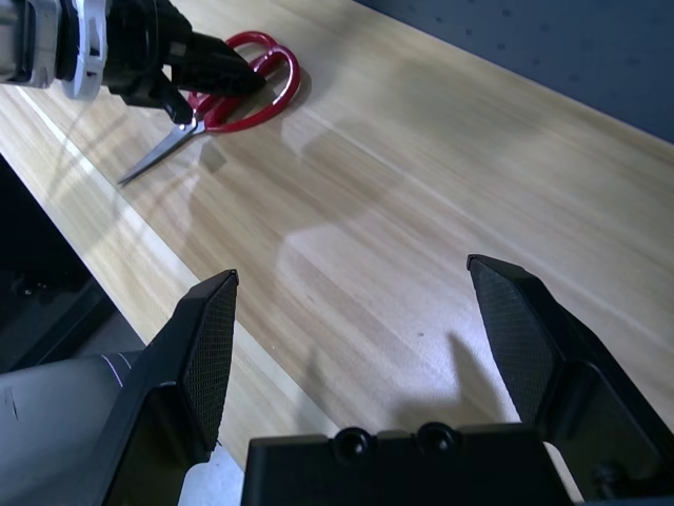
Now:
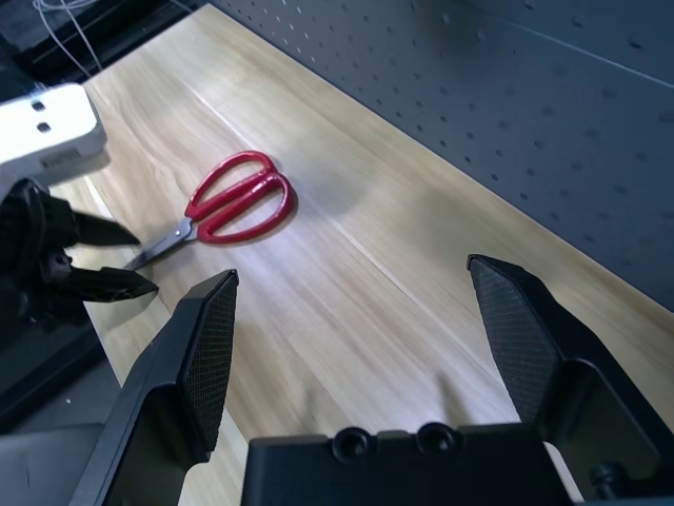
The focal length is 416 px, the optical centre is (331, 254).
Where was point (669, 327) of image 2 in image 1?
[660, 154]
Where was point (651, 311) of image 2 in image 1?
[641, 142]
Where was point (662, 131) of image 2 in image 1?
out of view
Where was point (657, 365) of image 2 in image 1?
[649, 193]
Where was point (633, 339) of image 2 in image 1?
[624, 173]
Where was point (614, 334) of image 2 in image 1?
[605, 171]
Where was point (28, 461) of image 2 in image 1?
[41, 387]
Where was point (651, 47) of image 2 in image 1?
out of view
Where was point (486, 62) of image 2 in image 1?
out of view
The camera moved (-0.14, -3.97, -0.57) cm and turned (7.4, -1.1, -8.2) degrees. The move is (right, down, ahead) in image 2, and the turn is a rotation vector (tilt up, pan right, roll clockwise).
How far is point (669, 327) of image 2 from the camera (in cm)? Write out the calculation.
In image 1: (660, 154)
Lens distortion: small
With the camera's turn undone = (660, 154) rotated by (-7.4, 1.1, 8.2) degrees = (675, 256)
Disparity in y = 256 - 327 = -71 px
Pixels from centre = 256 - 254 = 2 px
Depth = (focal length * move down - pixels from centre * move ahead) / disparity = (416 * (-3.97) - 2 * (-0.57)) / (-71) = (-1651.52 - (-1.14)) / (-71) = -1650.38 / (-71) = 23.2 cm
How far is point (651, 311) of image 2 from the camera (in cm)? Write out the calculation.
In image 1: (641, 142)
Lens distortion: small
With the camera's turn undone = (641, 142) rotated by (-7.4, 1.1, 8.2) degrees = (656, 242)
Disparity in y = 242 - 311 = -69 px
Pixels from centre = 242 - 254 = -12 px
Depth = (focal length * move down - pixels from centre * move ahead) / disparity = (416 * (-3.97) - (-12) * (-0.57)) / (-69) = (-1651.52 - 6.84) / (-69) = -1658.36 / (-69) = 24.0 cm
